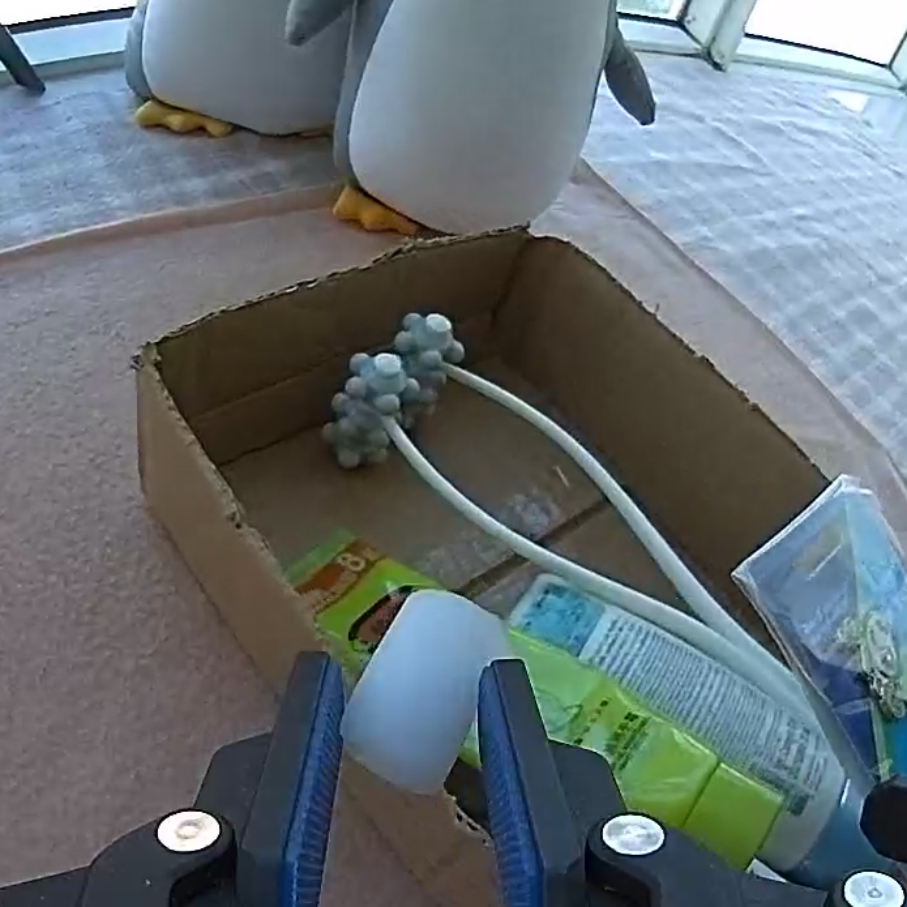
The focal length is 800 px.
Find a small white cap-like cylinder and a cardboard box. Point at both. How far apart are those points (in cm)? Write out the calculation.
Small white cap-like cylinder: at (415, 697), depth ≈ 12.2 cm
Cardboard box: at (234, 397), depth ≈ 24.9 cm
Gap across the image ≈ 8.1 cm
Depth gap = 24.9 - 12.2 = 12.7 cm
Distance = √(gap across the image² + depth gap²) = √(8.1² + 12.7²) = 15.1 cm
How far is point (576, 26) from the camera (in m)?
0.31
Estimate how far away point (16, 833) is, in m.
0.18
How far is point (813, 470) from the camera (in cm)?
24.7
